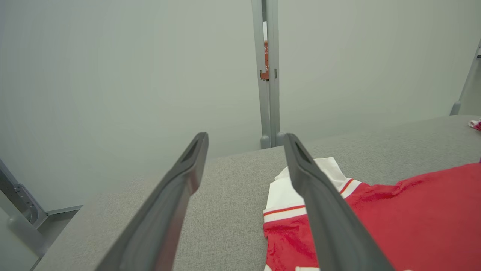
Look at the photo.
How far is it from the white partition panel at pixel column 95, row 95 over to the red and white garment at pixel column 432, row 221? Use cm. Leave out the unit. 84.5
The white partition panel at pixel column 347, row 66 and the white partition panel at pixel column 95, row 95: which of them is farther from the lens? white partition panel at pixel column 347, row 66
